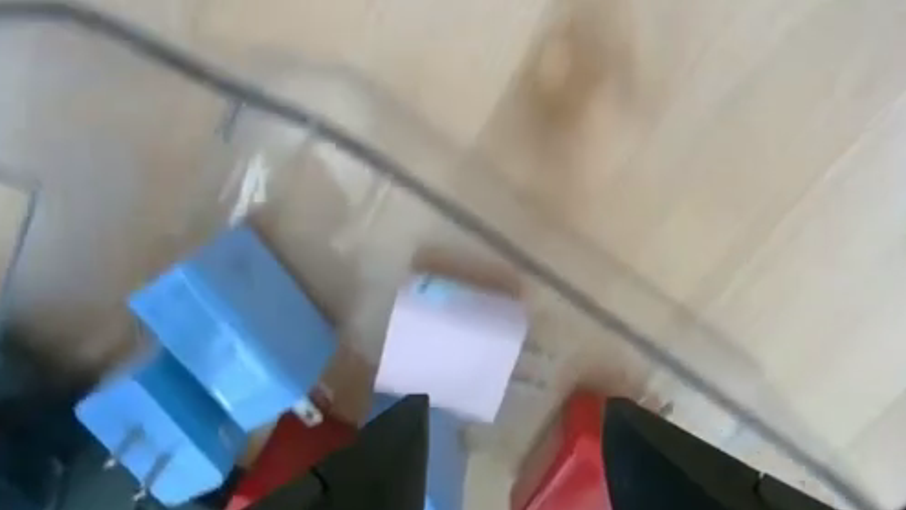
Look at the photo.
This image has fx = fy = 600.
Input: Before I do anything, I need to know how wide the pink charger block @ 459,323 is. Reply in plain English.
Output: I'd put it at 43 mm.
Input: Before I do anything, I need to know how wide the blue block @ 226,310 is. Reply in plain English.
Output: I'd put it at 54 mm.
Input: Can you tell me which is farther away, the pink charger block @ 459,323 or the red block @ 560,507? Reply in plain English.
Output: Farther: the red block
Input: Please tell me the depth of the blue block @ 226,310 as seen from the camera. Reply in plain English.
Output: Around 177 mm.
